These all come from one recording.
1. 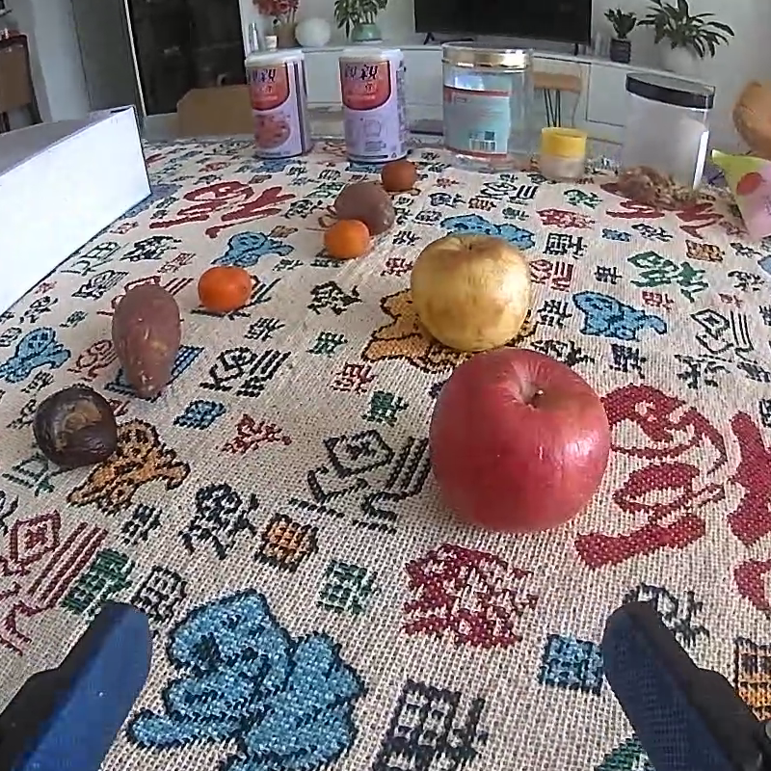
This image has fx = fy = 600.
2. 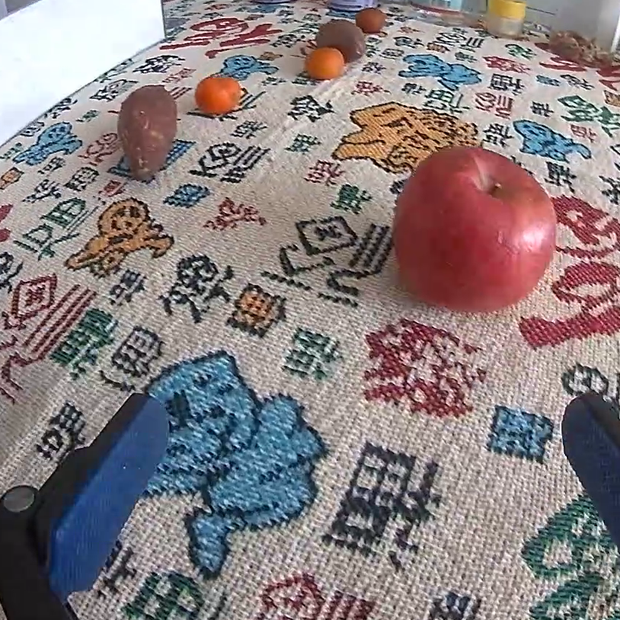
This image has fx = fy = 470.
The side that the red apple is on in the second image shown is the right.
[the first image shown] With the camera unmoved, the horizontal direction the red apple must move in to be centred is left.
